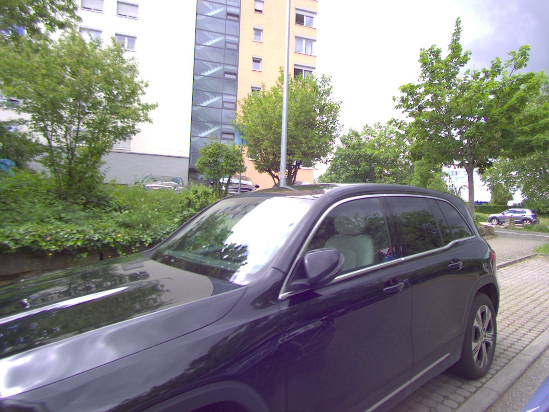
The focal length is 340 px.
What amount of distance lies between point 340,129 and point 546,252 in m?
7.26

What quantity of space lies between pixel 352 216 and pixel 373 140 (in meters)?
60.8

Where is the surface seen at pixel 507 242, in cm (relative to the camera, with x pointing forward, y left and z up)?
(1253, -883, -134)

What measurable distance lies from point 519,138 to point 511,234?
4244mm

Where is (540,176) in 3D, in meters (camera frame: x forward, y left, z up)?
(45.94, -37.26, 3.91)

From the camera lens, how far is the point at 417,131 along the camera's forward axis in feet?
51.4

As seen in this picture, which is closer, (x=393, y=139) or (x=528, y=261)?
(x=528, y=261)

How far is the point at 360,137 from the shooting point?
6367 cm

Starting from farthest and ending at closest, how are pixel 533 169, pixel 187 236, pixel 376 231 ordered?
pixel 533 169
pixel 376 231
pixel 187 236

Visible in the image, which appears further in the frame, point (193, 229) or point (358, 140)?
point (358, 140)

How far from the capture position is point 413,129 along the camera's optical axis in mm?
15724

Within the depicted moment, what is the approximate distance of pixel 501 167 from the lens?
44.5m

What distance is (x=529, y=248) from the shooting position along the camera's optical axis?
36.2ft

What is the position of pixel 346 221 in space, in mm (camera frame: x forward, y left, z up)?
(2552, -545, -111)

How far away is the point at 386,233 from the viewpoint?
11.4 feet

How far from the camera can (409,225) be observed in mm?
3303

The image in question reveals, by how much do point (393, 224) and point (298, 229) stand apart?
3.40 ft

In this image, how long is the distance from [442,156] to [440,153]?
1.03 feet

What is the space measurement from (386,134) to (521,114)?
48.1 metres

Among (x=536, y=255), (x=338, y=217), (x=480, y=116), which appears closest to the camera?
(x=338, y=217)

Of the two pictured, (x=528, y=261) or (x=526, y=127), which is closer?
(x=528, y=261)

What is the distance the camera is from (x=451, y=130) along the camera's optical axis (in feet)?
54.2

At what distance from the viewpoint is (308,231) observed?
3.14m
